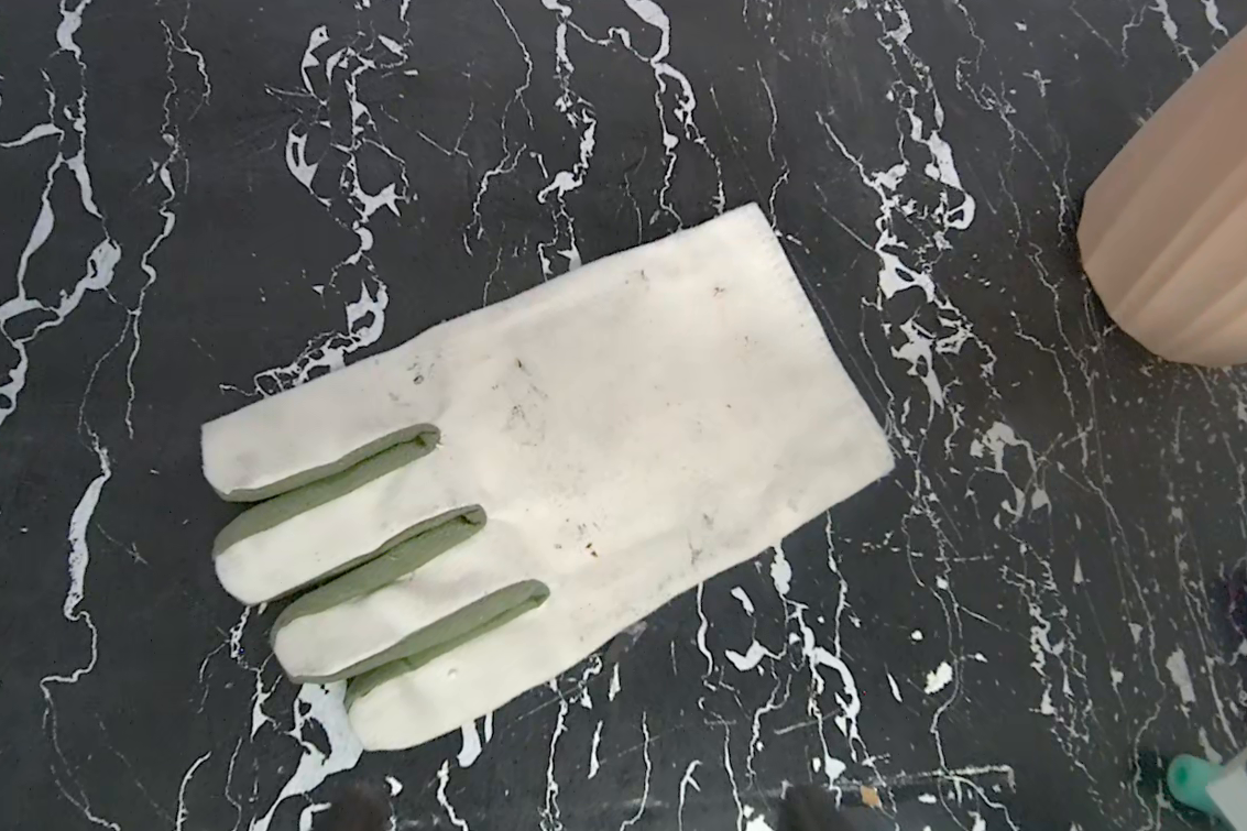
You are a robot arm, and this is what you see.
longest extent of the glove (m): 0.234
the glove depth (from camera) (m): 0.288
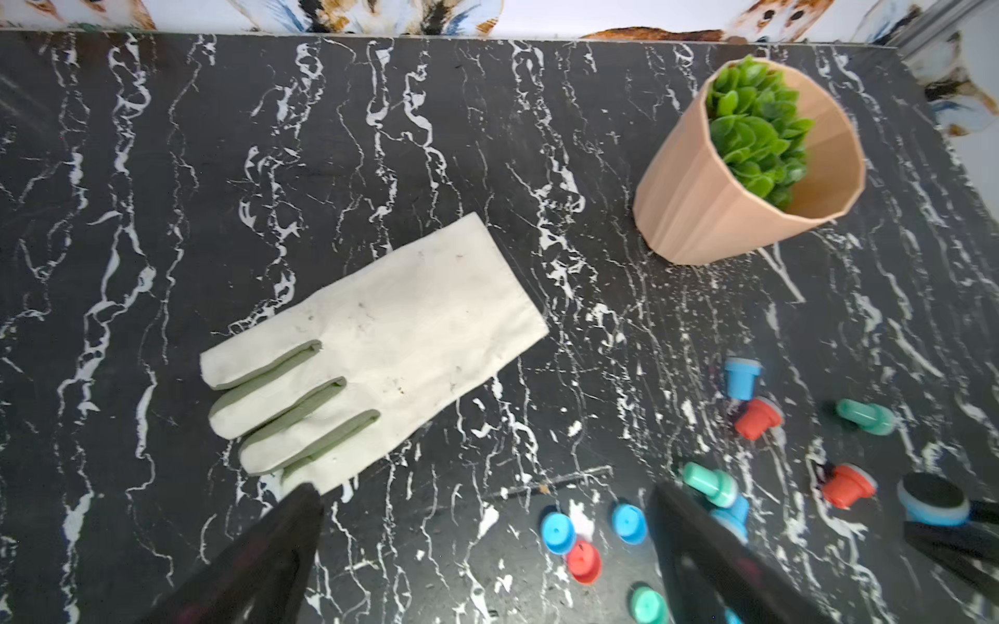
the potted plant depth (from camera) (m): 0.261
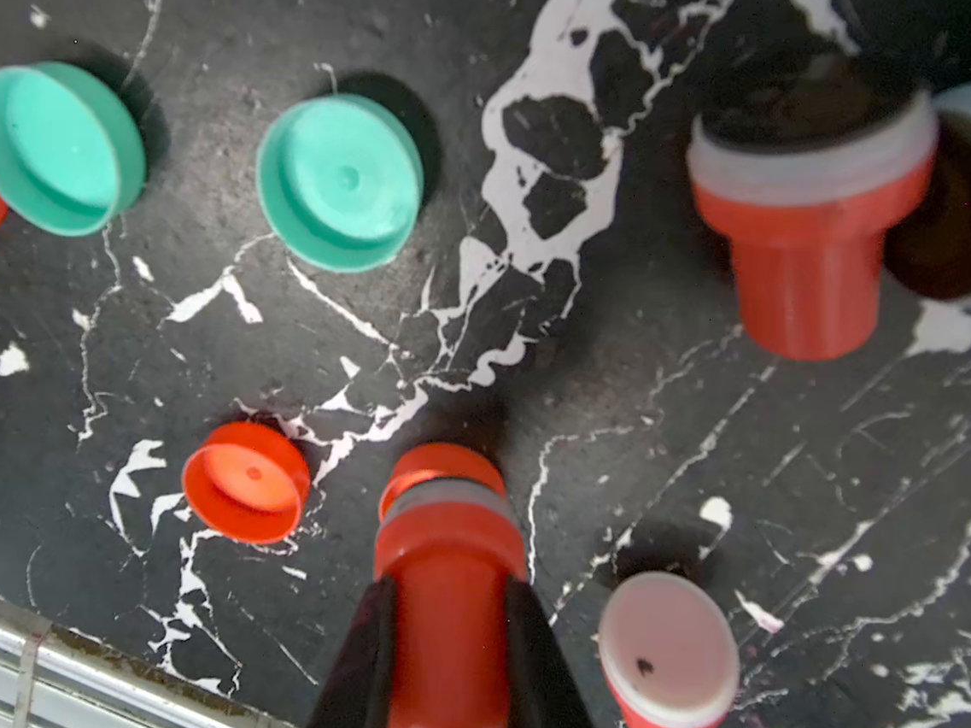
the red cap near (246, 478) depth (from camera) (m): 0.129
